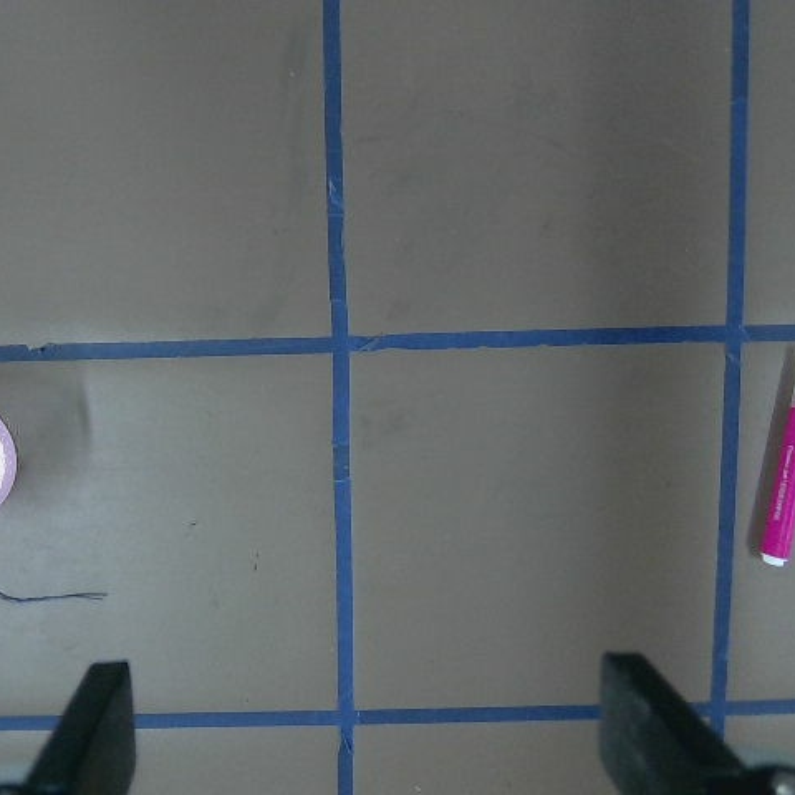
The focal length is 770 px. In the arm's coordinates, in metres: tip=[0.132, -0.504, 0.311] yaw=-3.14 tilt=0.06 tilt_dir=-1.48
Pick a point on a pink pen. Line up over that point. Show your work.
Pink pen: pixel (785, 481)
Going straight down, the gripper lands at: (332, 469)
Gap right in the picture ≈ 0.276 m
Gap up in the picture ≈ -0.012 m
Picture right, in the arm's axes = (cos(yaw), sin(yaw)) = (cos(-3.14), sin(-3.14)) = (-1.000, -0.002)
Picture up, in the arm's axes = (-sin(yaw), cos(yaw)) = (0.002, -1.000)
Move = gap right × picture right + gap up × picture up = 0.276 × (-1.000, -0.002) + (-0.012) × (0.002, -1.000) = (-0.276, 0.011) m
New position = tip + move = (0.132, -0.504) + (-0.276, 0.011) = (-0.144, -0.493) m
Length of the move = √((-0.276)² + 0.011²) = 0.276 m
Lined up already (within 0.02 m)? 0.276 ≥ 0.02, so no
